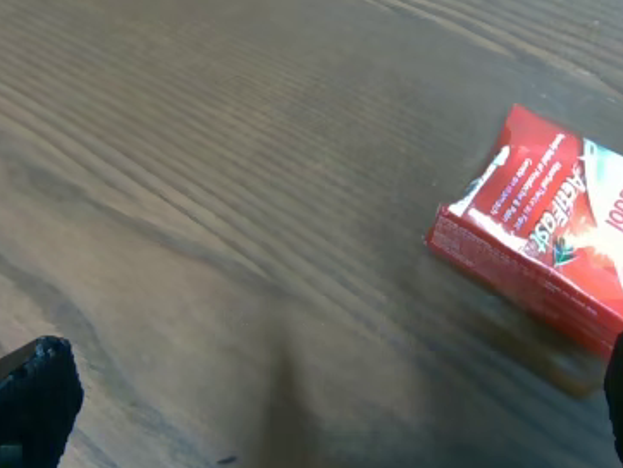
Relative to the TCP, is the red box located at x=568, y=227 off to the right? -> Yes
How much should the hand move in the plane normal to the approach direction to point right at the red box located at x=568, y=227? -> Move 8.8 cm right and 3.7 cm down.
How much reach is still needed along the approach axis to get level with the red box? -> About 10.1 cm, forward only.
